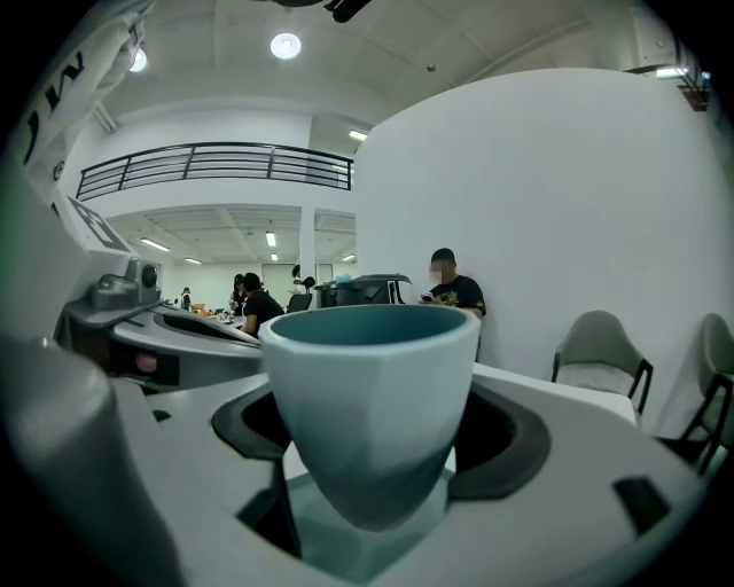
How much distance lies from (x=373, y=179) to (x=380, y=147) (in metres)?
0.506

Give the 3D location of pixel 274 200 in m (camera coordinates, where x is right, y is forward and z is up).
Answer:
(-1.560, 2.404, 1.457)

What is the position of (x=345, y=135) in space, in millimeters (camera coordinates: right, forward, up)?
(-782, 4240, 4727)

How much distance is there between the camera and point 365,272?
8.876 feet

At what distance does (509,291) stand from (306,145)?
4.275 metres

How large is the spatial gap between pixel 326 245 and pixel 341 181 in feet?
7.424

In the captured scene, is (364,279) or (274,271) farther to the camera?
(274,271)

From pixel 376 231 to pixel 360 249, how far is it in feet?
1.781

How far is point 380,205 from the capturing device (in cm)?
224.3

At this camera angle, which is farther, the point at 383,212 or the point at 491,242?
the point at 383,212

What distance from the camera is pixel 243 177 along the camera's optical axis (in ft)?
7.141

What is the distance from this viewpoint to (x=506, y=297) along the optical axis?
0.978 meters

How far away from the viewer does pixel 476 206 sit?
1.106 m

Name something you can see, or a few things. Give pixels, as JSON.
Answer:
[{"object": "cup", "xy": [374, 401]}]

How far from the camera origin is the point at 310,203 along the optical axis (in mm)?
2673

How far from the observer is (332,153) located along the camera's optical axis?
4259 mm

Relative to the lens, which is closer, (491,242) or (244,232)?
(491,242)

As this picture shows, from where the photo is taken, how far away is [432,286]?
1.537 meters
